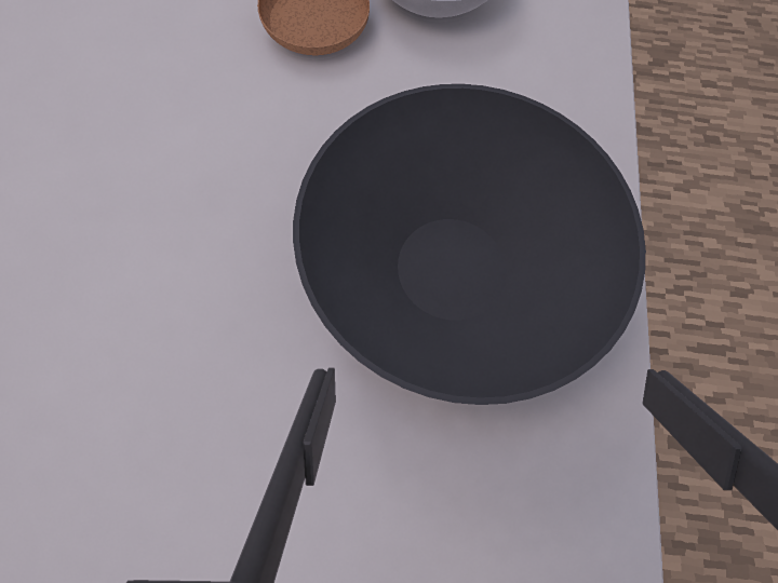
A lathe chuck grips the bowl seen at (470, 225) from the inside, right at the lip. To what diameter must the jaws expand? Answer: ~0.190 metres
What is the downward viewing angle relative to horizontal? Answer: ~70 deg
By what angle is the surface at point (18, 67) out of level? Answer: ~0 deg
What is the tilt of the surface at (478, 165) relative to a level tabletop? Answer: ~42 deg
